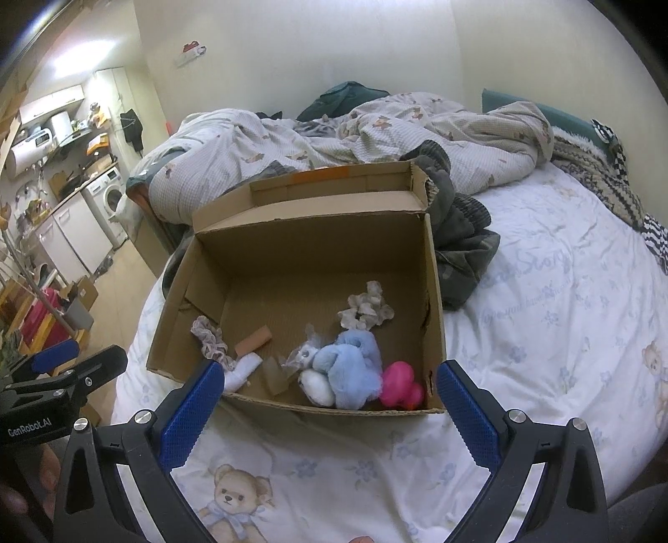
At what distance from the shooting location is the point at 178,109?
1214 mm

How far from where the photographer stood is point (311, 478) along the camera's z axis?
198 millimetres

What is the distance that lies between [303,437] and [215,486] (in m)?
0.118

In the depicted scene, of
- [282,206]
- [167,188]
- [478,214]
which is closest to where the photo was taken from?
[478,214]

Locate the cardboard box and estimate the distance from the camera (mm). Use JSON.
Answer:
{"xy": [309, 266], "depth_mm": 335}

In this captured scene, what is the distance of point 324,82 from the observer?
1.217m

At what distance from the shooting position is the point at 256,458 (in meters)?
0.217

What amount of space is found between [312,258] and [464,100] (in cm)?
180.1

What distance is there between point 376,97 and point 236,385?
1565mm

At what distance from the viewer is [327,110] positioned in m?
1.168

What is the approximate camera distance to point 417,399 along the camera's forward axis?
220 millimetres

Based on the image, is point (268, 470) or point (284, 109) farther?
point (284, 109)

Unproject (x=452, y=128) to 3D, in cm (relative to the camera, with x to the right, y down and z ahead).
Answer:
(40.4, -54.1, 66.5)

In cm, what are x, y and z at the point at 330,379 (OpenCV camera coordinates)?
(-0.2, 7.7, 21.0)

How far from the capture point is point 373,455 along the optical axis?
0.205 meters

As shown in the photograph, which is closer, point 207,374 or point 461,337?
point 207,374

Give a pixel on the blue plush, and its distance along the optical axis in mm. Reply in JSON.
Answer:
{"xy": [355, 371], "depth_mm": 209}

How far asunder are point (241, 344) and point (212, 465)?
15.6 cm

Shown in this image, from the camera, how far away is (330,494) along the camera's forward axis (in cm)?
18.4
